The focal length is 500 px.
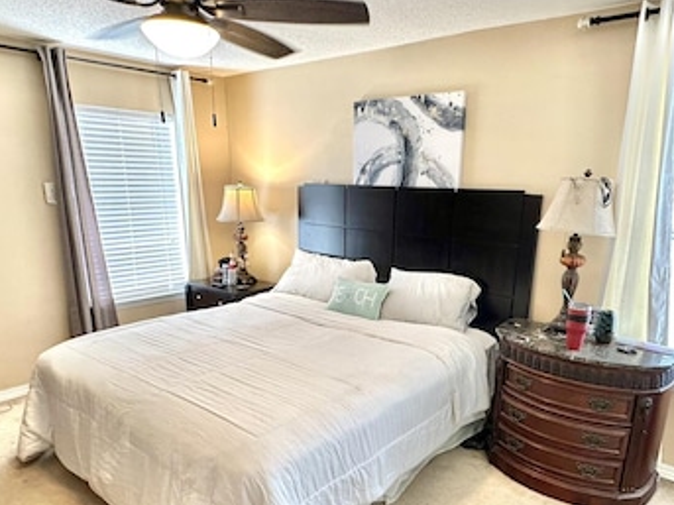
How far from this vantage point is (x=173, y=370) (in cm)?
231

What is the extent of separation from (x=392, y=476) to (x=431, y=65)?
2.53 metres

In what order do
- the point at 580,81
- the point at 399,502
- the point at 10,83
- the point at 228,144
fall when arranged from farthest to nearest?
the point at 228,144 → the point at 10,83 → the point at 580,81 → the point at 399,502

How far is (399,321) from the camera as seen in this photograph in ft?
9.97

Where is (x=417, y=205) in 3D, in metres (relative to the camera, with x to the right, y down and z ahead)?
(0.55, -0.28, 3.37)

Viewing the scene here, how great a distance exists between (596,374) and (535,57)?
1794mm

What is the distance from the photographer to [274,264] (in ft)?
15.0

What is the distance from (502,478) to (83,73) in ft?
12.9

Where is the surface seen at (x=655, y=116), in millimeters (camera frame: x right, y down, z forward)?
(1526, -623, 2403)

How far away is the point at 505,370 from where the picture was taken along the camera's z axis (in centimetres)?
251

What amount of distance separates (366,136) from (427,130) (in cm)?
50

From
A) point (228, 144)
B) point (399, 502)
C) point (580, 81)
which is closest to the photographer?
point (399, 502)

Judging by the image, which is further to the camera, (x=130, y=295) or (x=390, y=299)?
(x=130, y=295)

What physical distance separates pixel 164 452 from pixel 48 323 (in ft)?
8.32

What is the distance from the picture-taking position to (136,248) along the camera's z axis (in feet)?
14.1

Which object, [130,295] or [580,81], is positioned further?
[130,295]

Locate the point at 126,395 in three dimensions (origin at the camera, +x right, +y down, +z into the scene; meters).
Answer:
(-0.86, 0.61, 2.08)

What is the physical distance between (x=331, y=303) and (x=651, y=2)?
7.54 ft

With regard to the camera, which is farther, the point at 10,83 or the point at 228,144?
the point at 228,144

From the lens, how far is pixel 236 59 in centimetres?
402

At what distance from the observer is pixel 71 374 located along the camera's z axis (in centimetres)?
235

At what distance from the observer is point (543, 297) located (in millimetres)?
2878

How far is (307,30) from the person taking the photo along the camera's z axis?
324 centimetres
